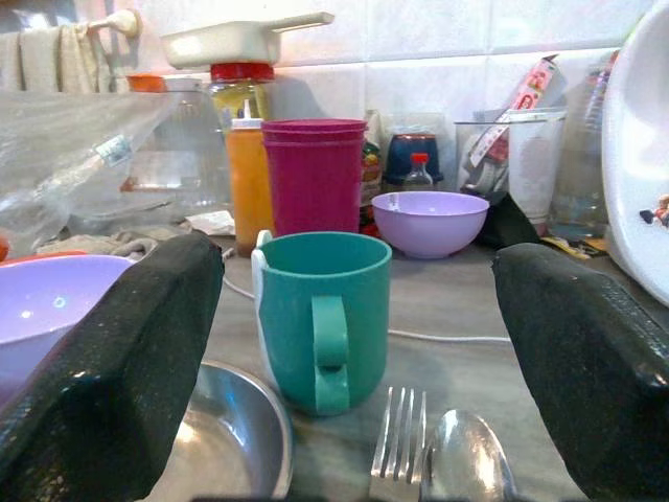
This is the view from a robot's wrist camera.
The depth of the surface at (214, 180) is 0.75 m.
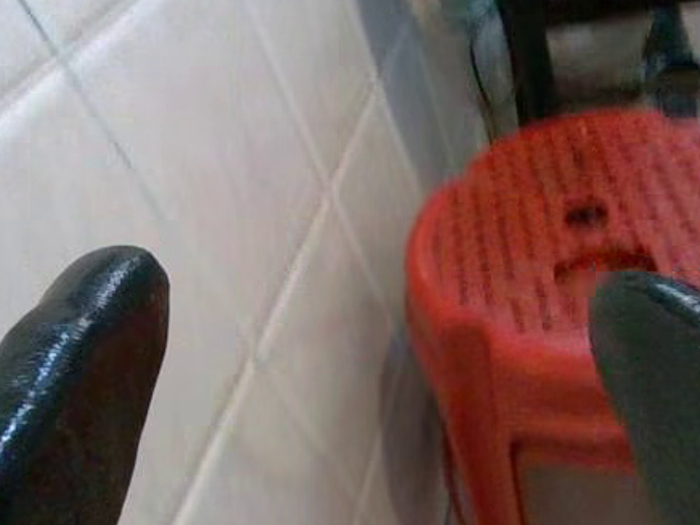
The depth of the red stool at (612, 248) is 0.46 m.
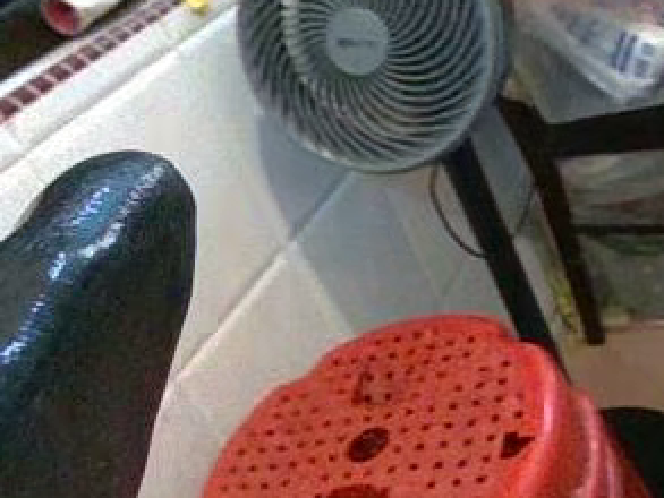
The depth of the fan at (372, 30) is 0.77 m.
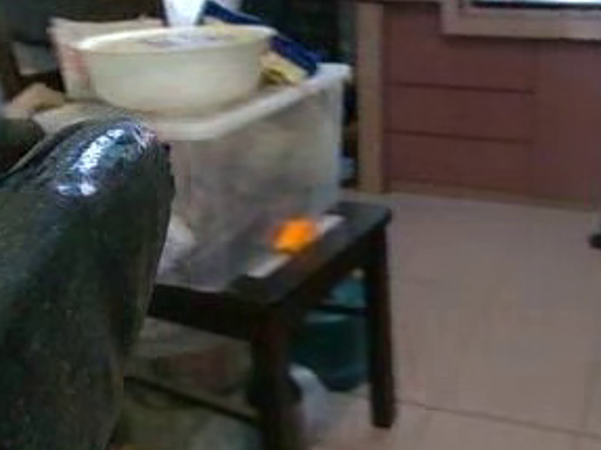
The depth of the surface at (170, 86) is 1.09 m.
